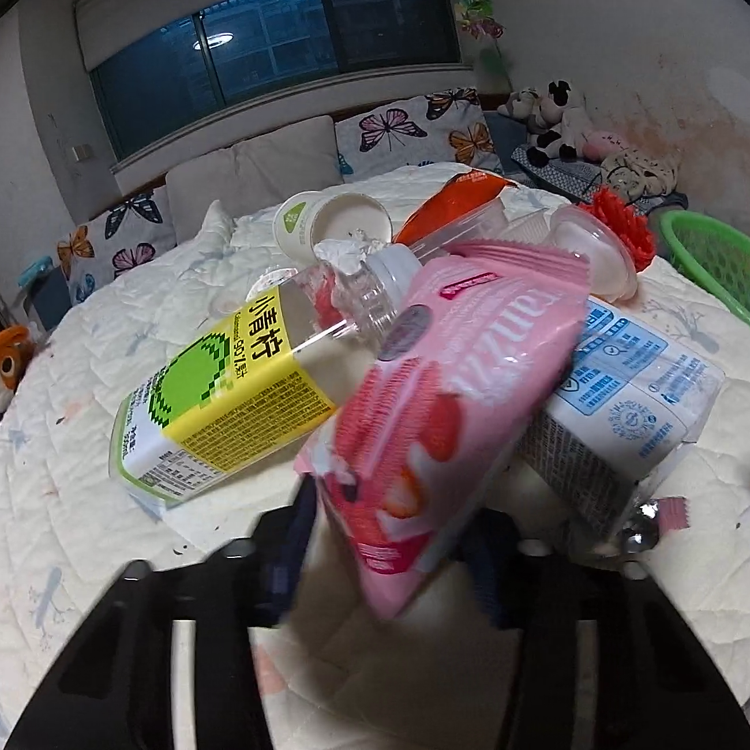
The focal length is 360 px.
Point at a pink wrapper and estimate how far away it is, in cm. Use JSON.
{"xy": [441, 403], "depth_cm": 8.5}
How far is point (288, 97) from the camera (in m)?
1.285
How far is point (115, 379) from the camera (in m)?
0.248
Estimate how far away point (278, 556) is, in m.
0.076
